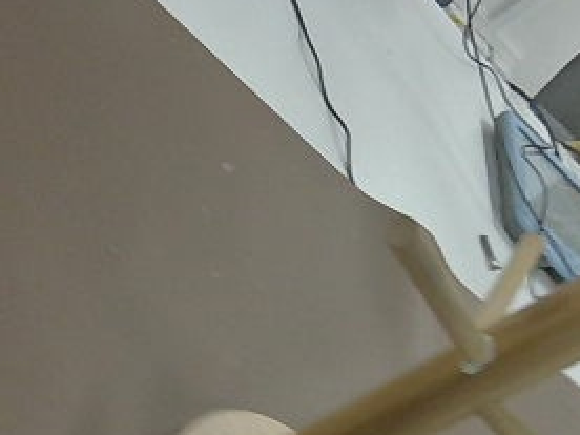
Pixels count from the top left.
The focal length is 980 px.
1. Depth check: is the point at (232, 347) in front of the point at (448, 385) from the camera's point of view? (Y/N)
N
2. Work out how far the point at (232, 347) is from the point at (448, 385).
~0.135 meters
3. Not the pixel distance, the real one: how far is the point at (173, 36) from the point at (276, 297)?
~0.160 meters
4. How far is it from the point at (337, 307) over to the point at (267, 198)?
~0.070 meters
5. Given the point at (206, 295) and the point at (267, 198), return the one farther from the camera.
The point at (267, 198)
